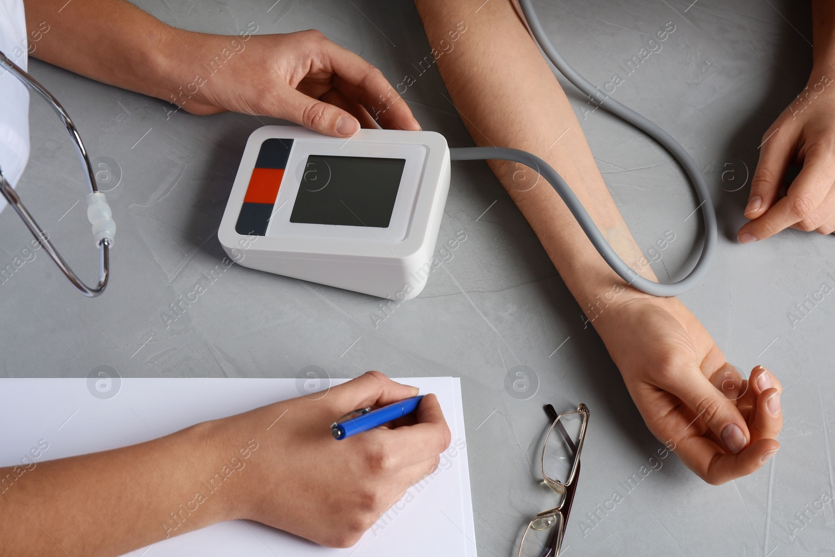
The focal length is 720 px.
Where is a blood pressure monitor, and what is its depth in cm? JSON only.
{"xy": [340, 208], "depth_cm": 48.2}
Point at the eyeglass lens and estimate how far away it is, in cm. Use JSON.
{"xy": [562, 447], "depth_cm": 45.9}
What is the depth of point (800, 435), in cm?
47.2
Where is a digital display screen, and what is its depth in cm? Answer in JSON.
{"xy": [348, 190], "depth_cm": 48.9}
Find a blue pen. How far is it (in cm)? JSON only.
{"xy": [371, 417], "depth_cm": 40.7}
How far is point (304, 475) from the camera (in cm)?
41.3
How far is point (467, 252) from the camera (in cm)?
52.0
